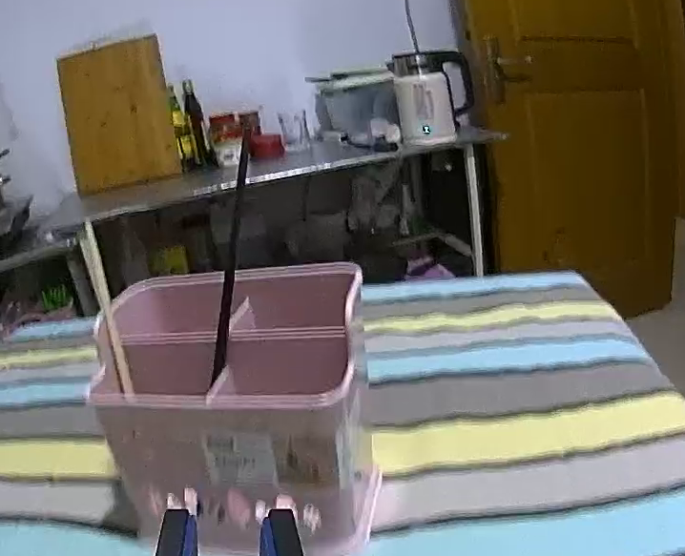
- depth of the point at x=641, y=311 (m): 2.03
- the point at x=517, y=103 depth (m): 1.61
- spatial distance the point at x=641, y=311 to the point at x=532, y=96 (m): 0.94
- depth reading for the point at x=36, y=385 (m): 0.53
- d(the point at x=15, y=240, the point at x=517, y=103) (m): 1.42
